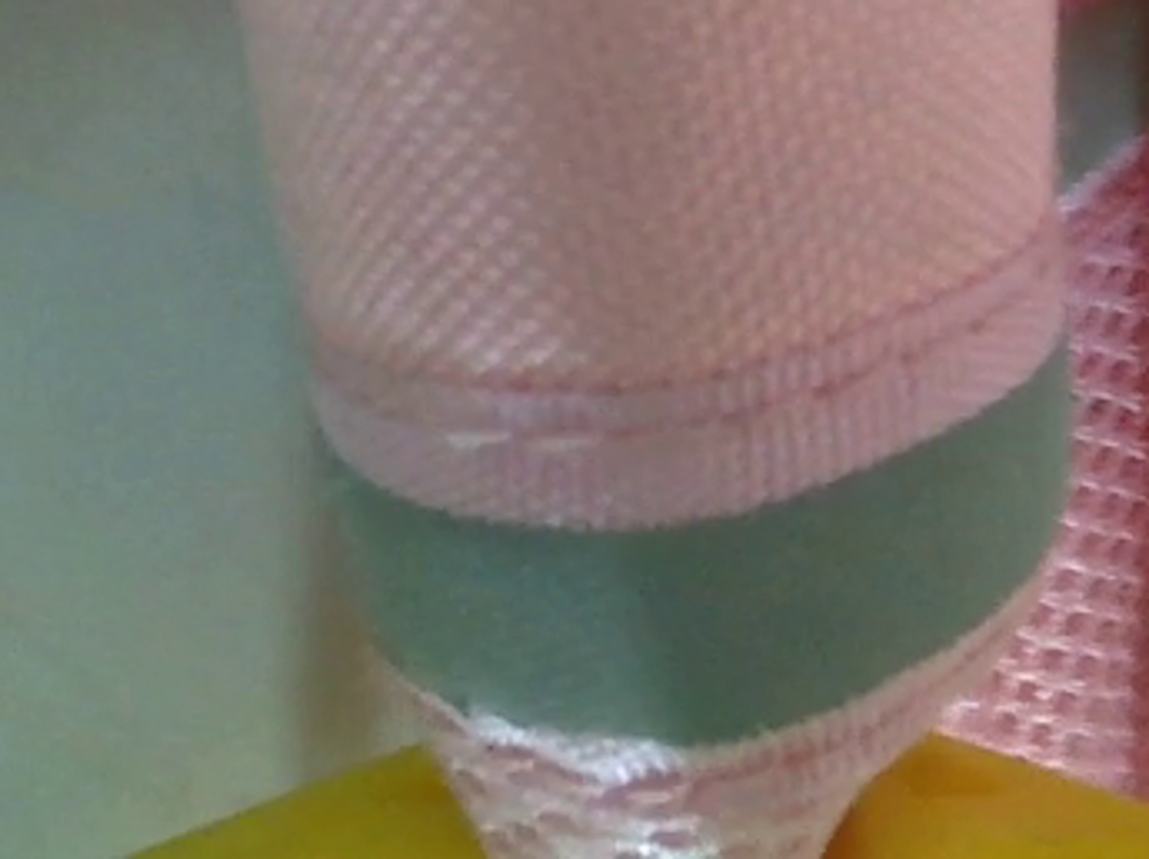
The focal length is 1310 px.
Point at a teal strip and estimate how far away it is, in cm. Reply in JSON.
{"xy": [714, 627], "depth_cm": 6.3}
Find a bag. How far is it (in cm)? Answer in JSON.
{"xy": [994, 44], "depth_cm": 6.5}
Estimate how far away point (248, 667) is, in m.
0.094
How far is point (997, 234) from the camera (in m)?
0.067
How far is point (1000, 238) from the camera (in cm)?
6.7
